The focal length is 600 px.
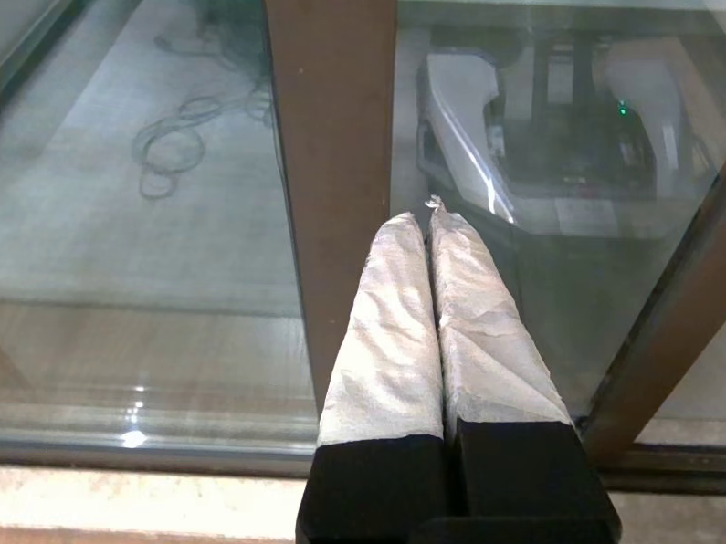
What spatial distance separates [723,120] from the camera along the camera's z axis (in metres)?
0.48

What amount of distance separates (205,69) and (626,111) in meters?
0.34

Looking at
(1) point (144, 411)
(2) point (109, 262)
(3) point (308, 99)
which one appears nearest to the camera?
(3) point (308, 99)

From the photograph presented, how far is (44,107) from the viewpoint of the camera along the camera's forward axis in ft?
1.63

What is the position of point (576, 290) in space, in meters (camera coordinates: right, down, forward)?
(0.244, 0.021, 0.674)

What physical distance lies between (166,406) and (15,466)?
353mm

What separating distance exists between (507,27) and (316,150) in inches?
6.30

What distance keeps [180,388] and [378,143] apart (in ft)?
1.99

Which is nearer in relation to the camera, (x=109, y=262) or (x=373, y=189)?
(x=373, y=189)

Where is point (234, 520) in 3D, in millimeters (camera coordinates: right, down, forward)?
(-213, 412, 988)

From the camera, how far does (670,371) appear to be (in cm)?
75.5

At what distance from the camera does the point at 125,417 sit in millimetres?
1001

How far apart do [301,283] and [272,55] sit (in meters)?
0.24

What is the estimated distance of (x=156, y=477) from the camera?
1.05 m

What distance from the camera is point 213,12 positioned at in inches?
16.41

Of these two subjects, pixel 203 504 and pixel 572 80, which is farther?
pixel 203 504

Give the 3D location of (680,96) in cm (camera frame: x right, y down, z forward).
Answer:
(25.1, -13.9, 46.2)

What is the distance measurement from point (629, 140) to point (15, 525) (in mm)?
1100

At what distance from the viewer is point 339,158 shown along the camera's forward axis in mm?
436

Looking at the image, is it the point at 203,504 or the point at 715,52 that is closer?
the point at 715,52

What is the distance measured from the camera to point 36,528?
39.41 inches

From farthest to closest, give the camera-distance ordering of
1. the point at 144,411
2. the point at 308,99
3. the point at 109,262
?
the point at 144,411, the point at 109,262, the point at 308,99

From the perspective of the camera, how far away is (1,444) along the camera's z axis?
1.06m
